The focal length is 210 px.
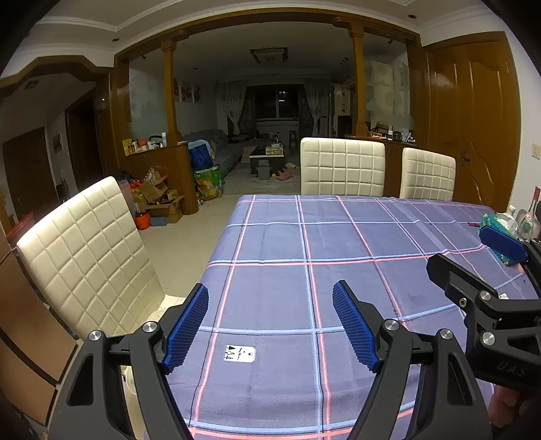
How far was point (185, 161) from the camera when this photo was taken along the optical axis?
2114mm

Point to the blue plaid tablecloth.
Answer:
(338, 237)

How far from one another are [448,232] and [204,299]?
72.3cm

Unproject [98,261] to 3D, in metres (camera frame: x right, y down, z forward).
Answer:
(-0.469, 0.087, 0.417)

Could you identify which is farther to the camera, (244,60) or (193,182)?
(244,60)

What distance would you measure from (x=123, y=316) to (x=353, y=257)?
2.206 feet

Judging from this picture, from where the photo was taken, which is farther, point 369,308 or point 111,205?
point 111,205

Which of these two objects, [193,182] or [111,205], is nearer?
[111,205]

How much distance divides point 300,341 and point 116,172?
275.8 centimetres

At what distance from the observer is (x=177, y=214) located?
2.23 meters

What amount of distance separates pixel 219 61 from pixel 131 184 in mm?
3191

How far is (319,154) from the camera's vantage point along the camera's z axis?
0.80 metres

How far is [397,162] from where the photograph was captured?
1872mm

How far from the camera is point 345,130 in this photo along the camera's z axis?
3888 mm

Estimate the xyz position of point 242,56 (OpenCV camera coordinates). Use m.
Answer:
(-0.558, -3.393, 2.982)

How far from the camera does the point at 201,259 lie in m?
1.67

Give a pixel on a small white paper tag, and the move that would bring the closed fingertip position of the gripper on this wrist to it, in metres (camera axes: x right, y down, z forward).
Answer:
(239, 354), offset (-0.044, 0.141, 0.122)

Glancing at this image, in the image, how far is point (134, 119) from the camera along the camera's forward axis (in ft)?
6.33

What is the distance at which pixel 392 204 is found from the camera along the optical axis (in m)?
0.67
